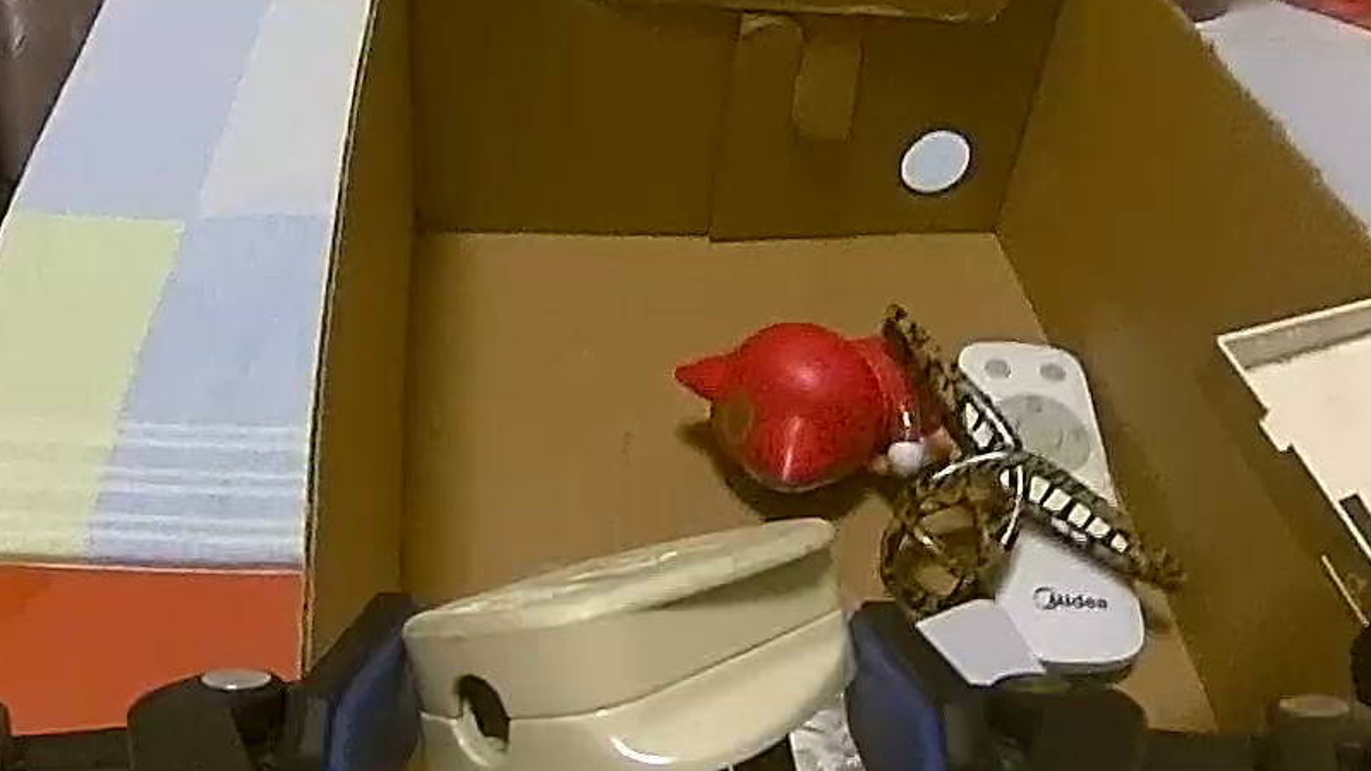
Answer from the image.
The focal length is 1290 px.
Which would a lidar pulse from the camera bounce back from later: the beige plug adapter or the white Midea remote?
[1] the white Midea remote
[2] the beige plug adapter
1
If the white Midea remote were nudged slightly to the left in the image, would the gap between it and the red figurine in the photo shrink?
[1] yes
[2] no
1
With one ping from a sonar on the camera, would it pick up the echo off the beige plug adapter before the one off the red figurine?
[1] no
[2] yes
2
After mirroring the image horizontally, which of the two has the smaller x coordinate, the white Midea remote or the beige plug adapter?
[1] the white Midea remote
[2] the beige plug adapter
1
